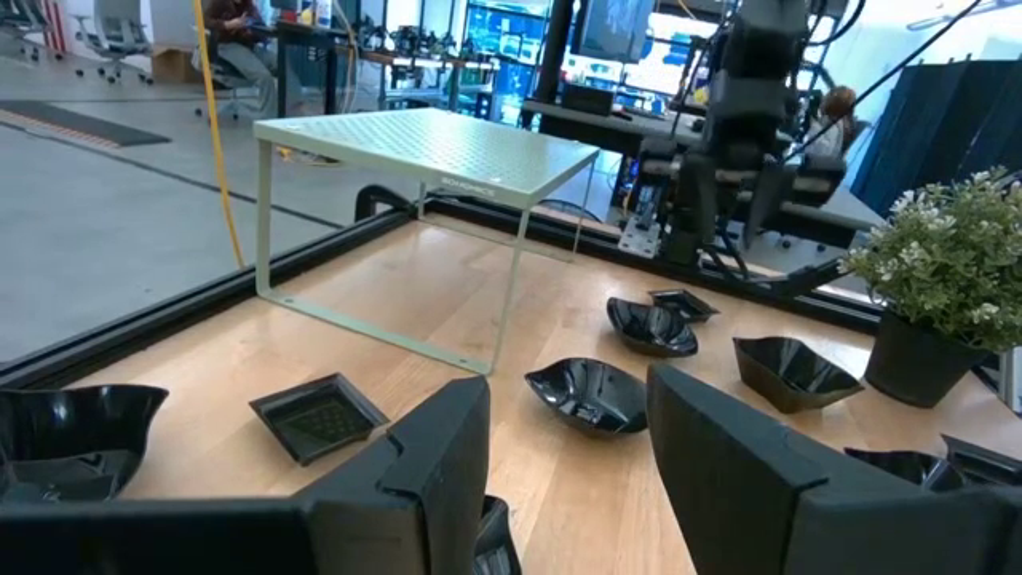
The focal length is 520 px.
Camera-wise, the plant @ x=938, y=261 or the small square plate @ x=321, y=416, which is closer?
small square plate

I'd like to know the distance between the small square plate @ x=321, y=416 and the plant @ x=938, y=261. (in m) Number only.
0.494

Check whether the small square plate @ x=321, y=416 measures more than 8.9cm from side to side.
no

